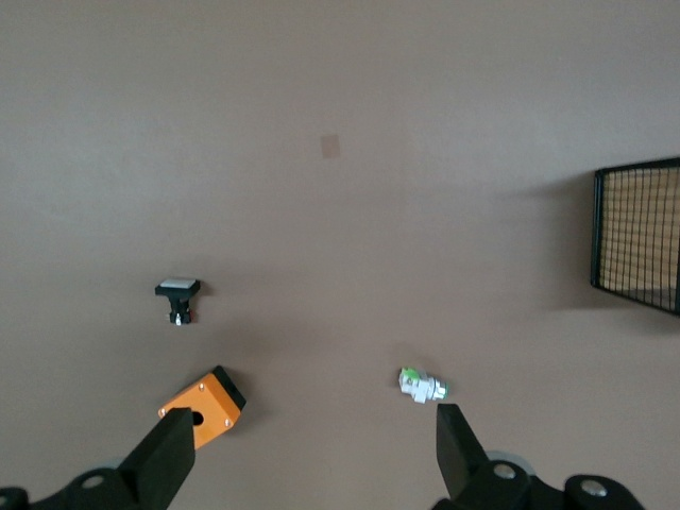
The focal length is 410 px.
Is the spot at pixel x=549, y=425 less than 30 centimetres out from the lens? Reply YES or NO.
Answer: NO
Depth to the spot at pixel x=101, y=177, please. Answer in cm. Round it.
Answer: 56 centimetres
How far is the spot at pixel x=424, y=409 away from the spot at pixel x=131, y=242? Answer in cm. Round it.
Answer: 48 centimetres
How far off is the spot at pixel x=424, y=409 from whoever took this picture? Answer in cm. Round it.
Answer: 59 centimetres
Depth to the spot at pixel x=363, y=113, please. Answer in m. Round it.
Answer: 0.53 metres
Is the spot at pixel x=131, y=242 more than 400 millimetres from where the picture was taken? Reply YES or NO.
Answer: YES
